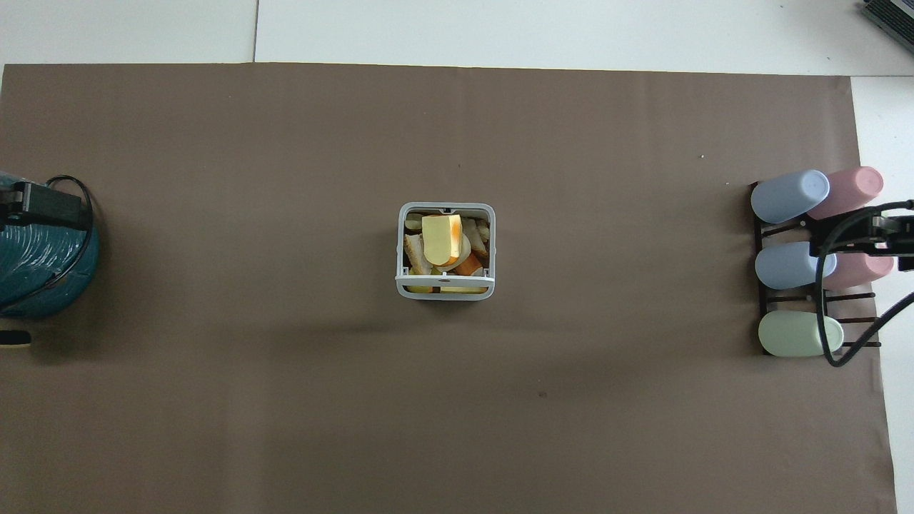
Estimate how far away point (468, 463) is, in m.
0.830
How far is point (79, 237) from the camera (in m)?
0.819
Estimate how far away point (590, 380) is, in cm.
85.6
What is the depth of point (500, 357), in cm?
85.8
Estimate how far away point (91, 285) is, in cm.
85.8
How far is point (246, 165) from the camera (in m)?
0.898
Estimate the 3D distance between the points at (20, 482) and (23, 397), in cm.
13.9
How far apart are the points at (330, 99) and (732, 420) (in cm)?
92.7
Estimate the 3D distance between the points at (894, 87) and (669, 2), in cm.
45.0
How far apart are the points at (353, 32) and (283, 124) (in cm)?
22.4
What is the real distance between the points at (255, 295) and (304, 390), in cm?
18.6
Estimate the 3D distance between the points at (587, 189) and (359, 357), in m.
0.509
